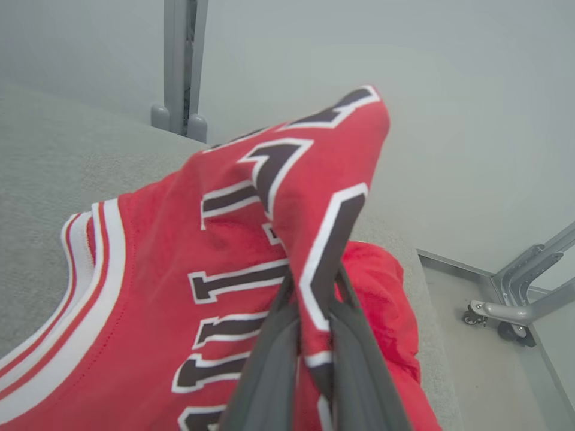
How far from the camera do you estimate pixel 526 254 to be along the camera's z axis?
75.2cm

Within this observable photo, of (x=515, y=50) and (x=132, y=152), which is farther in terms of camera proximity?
(x=515, y=50)

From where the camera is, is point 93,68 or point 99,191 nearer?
point 99,191

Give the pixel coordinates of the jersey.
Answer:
(168, 288)

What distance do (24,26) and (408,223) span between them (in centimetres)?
88.5

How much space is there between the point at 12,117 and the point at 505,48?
715 millimetres

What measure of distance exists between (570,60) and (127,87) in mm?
825

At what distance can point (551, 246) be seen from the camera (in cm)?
72.0

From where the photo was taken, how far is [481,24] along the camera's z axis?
47.8 cm

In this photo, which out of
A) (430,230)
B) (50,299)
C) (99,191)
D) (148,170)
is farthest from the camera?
(430,230)

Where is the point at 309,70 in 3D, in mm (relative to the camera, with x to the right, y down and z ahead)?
(42, -269, 563)

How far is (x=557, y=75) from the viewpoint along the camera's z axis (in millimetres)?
499

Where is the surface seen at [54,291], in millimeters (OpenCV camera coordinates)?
(-159, 52, 206)

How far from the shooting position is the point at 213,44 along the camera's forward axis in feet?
1.849

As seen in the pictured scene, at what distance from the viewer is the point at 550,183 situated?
0.619 metres

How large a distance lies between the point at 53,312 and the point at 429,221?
0.737 meters

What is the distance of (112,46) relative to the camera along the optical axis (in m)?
0.576

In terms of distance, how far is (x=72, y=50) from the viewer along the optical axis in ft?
1.927
